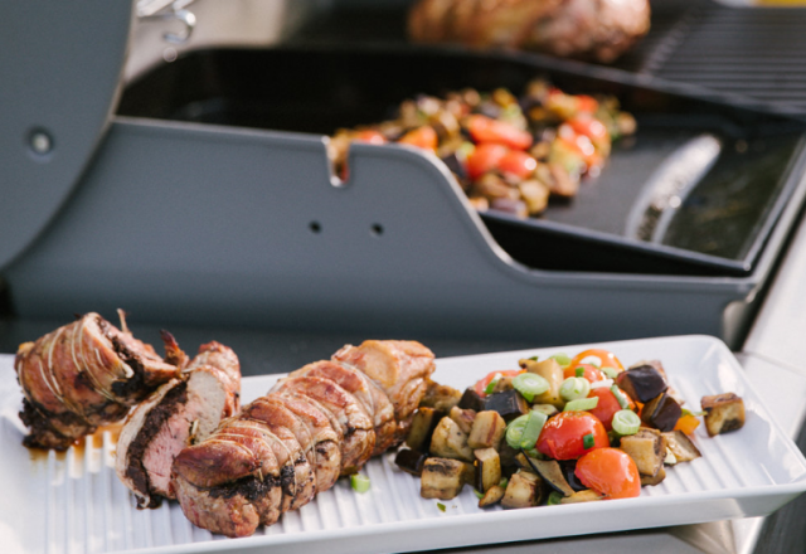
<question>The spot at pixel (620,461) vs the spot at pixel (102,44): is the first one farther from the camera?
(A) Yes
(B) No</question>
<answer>(B)</answer>
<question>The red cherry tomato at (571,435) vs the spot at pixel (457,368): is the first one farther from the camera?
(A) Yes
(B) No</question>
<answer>(B)</answer>
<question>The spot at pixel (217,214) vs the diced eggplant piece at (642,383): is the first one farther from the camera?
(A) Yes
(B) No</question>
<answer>(A)</answer>
